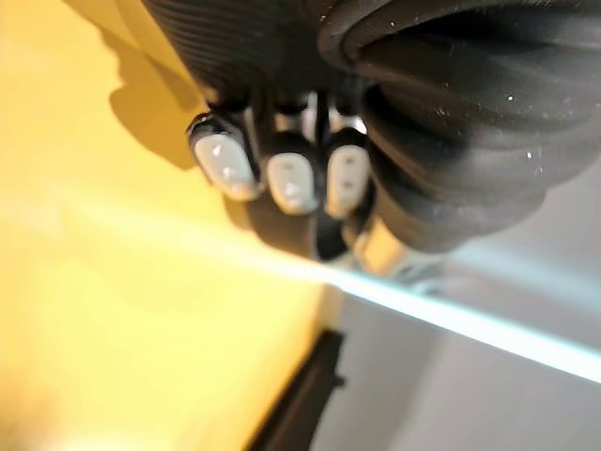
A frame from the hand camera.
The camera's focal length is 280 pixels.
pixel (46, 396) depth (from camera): 108 mm
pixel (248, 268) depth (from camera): 176 mm
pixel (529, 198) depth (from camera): 63 mm
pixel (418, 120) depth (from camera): 56 mm
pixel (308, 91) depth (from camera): 81 mm
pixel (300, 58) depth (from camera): 70 mm
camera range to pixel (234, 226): 168 mm
